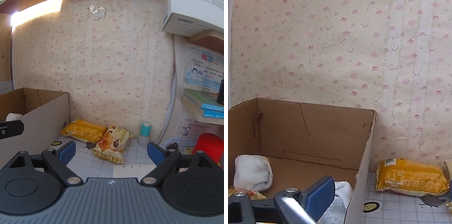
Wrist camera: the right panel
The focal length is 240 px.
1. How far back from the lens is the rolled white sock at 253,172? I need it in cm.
The camera is 31.9cm from the rolled white sock at 253,172.
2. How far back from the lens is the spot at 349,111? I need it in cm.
The camera is 38.7cm from the spot at 349,111.
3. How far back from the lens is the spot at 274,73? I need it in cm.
The camera is 39.9cm from the spot at 274,73.
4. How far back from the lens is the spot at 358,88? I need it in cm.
The camera is 37.8cm from the spot at 358,88.
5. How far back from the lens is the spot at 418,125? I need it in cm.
The camera is 37.4cm from the spot at 418,125.
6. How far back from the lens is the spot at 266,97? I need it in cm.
The camera is 41.8cm from the spot at 266,97.
